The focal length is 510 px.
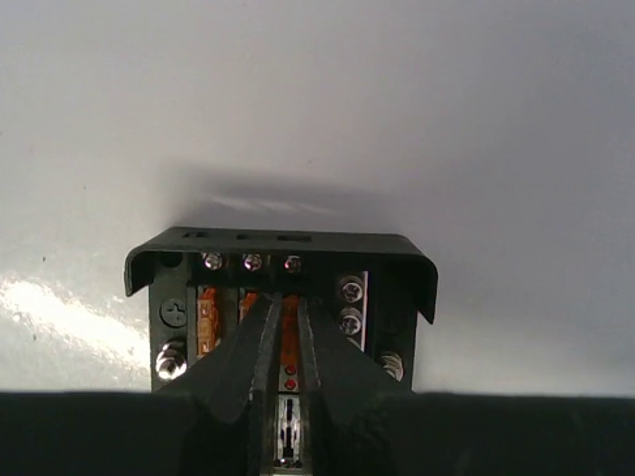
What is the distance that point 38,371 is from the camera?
18.0cm

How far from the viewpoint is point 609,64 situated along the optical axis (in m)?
0.162

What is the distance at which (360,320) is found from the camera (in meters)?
0.160

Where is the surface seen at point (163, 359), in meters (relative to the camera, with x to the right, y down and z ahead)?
(-0.049, 0.038, 0.159)

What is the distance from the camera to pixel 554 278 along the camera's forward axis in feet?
0.578

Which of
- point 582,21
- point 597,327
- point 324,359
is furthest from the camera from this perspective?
point 597,327

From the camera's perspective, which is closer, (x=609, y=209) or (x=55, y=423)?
(x=55, y=423)

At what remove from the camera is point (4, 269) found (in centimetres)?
17.3

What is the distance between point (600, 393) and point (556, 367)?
0.065ft

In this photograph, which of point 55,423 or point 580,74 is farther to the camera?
point 580,74

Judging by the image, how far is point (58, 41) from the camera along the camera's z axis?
15.7cm

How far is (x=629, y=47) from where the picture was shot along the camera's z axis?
0.527 feet

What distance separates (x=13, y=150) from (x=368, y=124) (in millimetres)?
116

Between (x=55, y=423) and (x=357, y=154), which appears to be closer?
(x=55, y=423)

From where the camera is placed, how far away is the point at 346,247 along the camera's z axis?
0.155m

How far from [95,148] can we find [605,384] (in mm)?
195

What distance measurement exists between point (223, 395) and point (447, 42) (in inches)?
5.13

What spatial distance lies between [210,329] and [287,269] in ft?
0.099

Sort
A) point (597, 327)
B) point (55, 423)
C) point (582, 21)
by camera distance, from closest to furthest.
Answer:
point (55, 423) → point (582, 21) → point (597, 327)

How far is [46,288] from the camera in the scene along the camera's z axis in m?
0.174

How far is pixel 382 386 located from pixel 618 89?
13.6cm

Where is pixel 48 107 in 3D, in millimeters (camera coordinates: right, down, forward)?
(-87, -42, 162)

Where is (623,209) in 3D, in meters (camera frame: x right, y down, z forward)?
(0.101, -0.009, 0.172)
